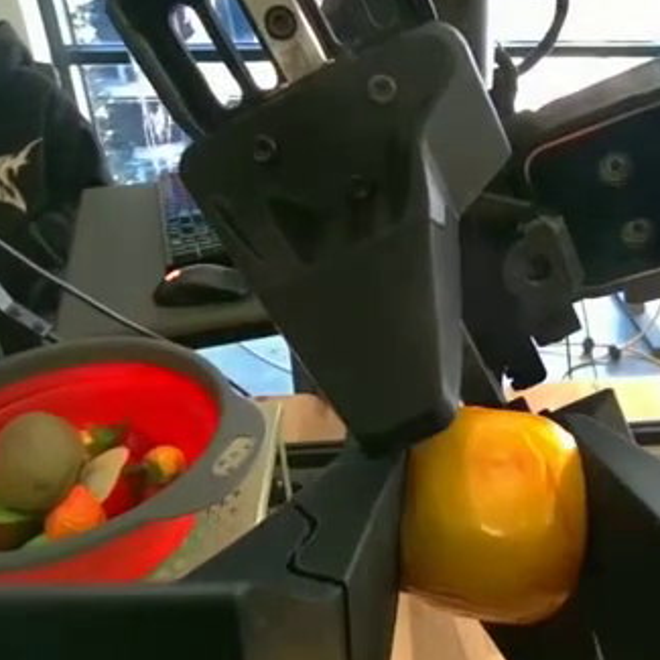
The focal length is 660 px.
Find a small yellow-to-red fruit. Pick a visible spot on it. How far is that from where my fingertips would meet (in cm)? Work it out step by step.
Where the fingertips would meet: at (492, 439), depth ≈ 10.9 cm
Small yellow-to-red fruit: at (498, 500), depth ≈ 8.1 cm
Ahead = object depth − fingertip depth = 8.1 − 10.9 = -2.8 cm
Right of the fingertips ≈ -0.2 cm
Down from the fingertips ≈ 0.3 cm
Distance = √(ahead² + right² + down²) = √((-2.8)² + (-0.2)² + 0.3²) = 2.8 cm
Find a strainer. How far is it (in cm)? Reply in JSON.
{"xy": [224, 449], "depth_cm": 36.2}
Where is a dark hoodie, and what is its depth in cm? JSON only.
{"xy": [47, 141], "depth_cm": 134.2}
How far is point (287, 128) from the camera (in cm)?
12.0
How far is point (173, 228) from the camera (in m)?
1.029
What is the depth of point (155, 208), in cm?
115.0
